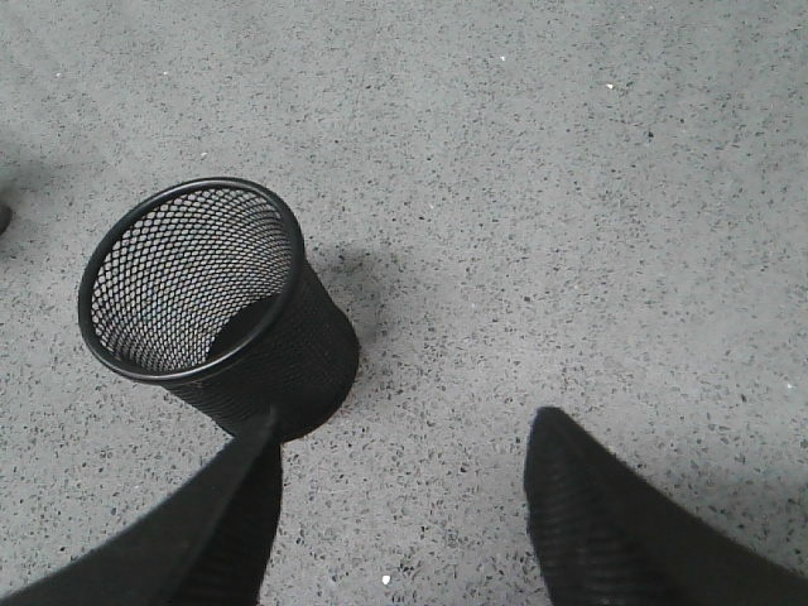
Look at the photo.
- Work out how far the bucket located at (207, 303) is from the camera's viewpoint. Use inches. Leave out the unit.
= 12.3
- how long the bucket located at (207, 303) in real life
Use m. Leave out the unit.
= 0.124
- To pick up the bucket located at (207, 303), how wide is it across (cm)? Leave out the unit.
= 8.4
